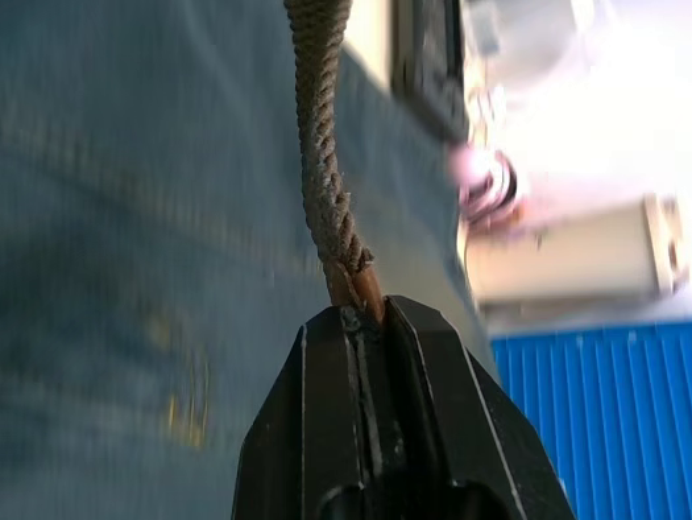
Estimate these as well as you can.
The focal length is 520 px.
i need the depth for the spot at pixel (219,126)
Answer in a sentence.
Relative to the camera, the spot at pixel (219,126) sits at a depth of 20.9 centimeters.
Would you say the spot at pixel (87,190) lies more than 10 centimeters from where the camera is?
Yes
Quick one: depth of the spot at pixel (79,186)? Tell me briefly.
The spot at pixel (79,186) sits 15.1 centimeters from the camera.
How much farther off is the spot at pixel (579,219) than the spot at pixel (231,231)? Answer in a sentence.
In this image, the spot at pixel (579,219) is behind the spot at pixel (231,231) by roughly 30.4 centimeters.
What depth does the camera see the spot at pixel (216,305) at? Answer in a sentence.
The estimated depth of the spot at pixel (216,305) from the camera is 18.8 centimeters.
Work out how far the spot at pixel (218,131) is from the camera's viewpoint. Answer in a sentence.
The spot at pixel (218,131) lies at roughly 20.7 centimeters from the camera.
